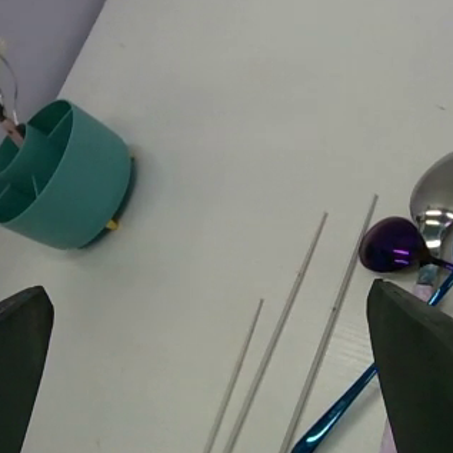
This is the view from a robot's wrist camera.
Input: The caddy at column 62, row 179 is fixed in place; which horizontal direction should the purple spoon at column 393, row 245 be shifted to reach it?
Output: left
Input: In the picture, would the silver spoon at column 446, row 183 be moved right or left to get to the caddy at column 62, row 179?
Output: left
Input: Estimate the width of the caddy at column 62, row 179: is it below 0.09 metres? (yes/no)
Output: no
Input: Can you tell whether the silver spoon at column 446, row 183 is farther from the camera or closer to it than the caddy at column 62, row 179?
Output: closer
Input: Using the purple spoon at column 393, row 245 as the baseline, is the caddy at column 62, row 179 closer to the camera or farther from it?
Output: farther
